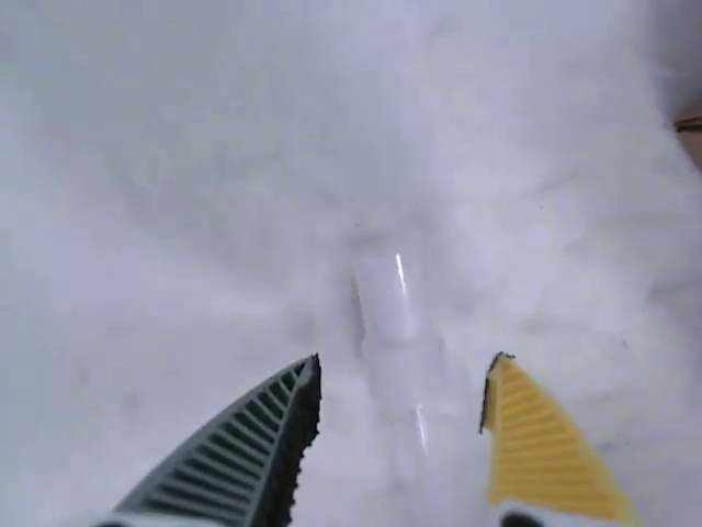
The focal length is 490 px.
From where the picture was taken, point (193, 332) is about 0.146 metres away.
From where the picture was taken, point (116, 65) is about 0.121 metres away.
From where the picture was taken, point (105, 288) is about 0.139 metres away.
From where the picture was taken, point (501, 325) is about 0.154 metres away.
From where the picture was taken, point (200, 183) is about 0.132 metres away.
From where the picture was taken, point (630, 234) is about 0.148 metres away.
